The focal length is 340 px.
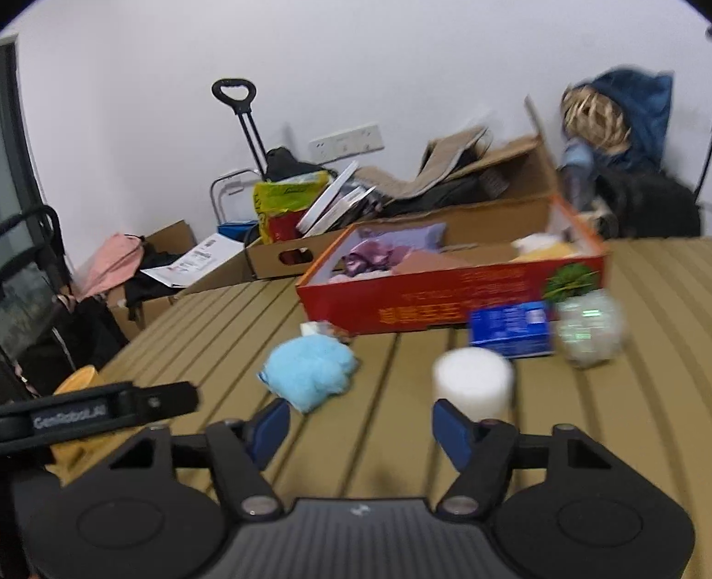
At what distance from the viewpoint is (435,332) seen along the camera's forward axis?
0.35m

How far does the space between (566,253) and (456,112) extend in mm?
807

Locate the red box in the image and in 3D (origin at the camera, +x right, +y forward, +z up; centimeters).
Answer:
(452, 301), at (9.6, 33.0, -1.1)

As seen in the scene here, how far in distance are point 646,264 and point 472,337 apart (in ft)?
1.00

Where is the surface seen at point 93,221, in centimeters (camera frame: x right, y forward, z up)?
(-147.9, 149.1, 42.8)

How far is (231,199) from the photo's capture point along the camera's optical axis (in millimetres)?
1335

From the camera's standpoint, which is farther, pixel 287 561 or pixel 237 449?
pixel 237 449

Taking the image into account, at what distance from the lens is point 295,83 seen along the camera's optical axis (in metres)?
1.03

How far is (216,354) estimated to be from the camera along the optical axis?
1.478ft

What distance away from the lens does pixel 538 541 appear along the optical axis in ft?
0.12

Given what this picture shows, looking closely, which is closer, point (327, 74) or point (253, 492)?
point (253, 492)

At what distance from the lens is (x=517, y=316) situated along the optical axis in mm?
289

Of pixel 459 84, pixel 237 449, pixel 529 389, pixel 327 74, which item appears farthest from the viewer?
pixel 327 74

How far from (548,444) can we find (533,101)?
1079mm

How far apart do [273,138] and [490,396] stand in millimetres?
1197

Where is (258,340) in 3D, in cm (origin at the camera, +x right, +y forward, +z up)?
(-13.4, 45.2, -6.8)

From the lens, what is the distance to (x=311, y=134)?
1.11 m

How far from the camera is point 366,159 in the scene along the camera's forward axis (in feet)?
3.60
